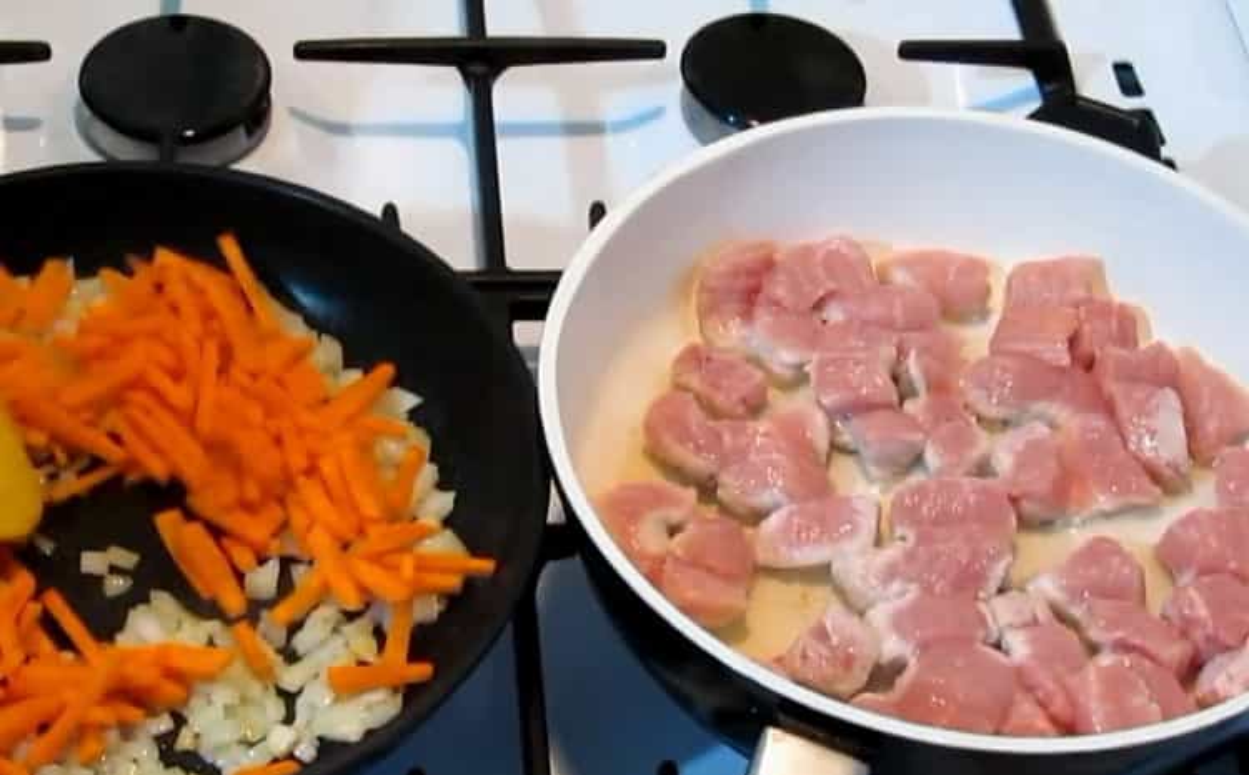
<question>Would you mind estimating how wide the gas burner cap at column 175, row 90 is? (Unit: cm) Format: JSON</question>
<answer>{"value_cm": 7.2}</answer>
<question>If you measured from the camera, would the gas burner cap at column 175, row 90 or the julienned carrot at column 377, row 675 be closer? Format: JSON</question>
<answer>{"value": "julienned carrot"}</answer>
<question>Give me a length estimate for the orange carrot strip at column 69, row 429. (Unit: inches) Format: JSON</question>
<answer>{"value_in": 1.6}</answer>
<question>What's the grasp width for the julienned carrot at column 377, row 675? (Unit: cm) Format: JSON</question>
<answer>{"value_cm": 0.7}</answer>
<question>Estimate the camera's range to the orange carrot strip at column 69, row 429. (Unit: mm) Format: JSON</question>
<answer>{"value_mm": 911}</answer>
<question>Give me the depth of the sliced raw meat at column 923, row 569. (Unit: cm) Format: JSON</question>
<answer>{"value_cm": 91.7}</answer>
